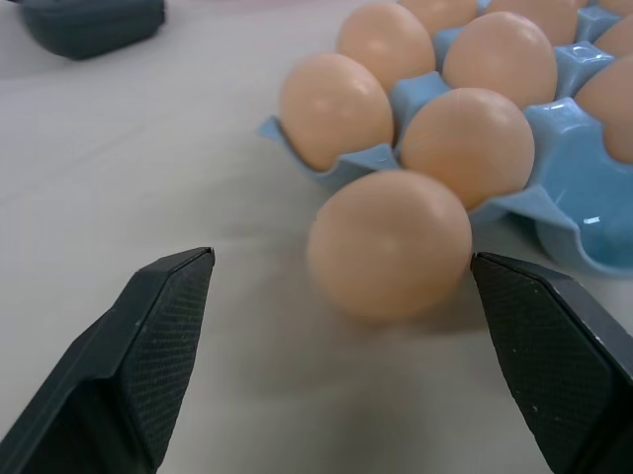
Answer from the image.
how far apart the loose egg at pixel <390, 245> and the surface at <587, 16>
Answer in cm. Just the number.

15.5

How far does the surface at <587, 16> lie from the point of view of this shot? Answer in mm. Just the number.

163

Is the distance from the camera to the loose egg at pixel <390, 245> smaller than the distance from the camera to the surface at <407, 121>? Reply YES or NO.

YES

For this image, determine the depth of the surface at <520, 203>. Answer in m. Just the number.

0.102

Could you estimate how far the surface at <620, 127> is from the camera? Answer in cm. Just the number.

12.0

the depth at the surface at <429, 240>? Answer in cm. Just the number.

9.0

